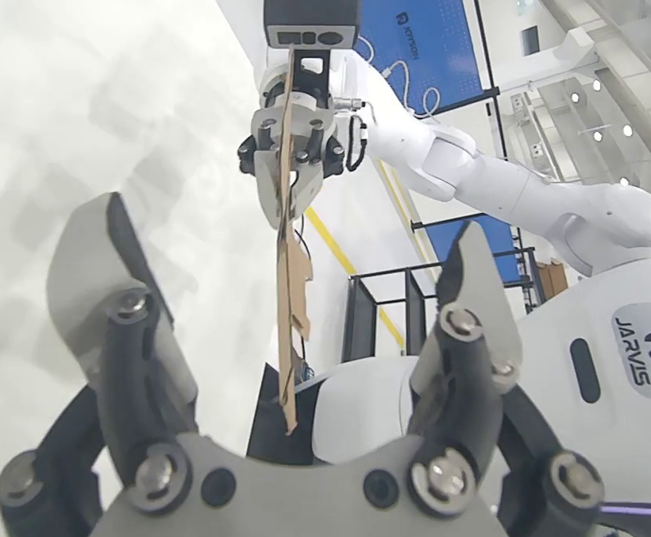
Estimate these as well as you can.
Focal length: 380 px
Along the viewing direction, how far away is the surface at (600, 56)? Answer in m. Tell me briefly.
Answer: The depth of the surface at (600, 56) is 4.491 metres.
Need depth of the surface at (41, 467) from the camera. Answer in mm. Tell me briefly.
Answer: From where the picture was taken, the surface at (41, 467) is about 69 millimetres away.
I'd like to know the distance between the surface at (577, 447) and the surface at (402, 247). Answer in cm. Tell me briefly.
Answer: The surface at (402, 247) lies at a distance from the surface at (577, 447) of about 337.7 centimetres.
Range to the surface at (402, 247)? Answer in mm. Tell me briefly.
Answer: The z-distance from the camera to the surface at (402, 247) is 3731 millimetres.
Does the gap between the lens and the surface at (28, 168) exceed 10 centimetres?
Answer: Yep.
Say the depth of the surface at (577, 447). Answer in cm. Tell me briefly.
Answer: From the viewpoint of this photo, the surface at (577, 447) is 41.1 centimetres away.
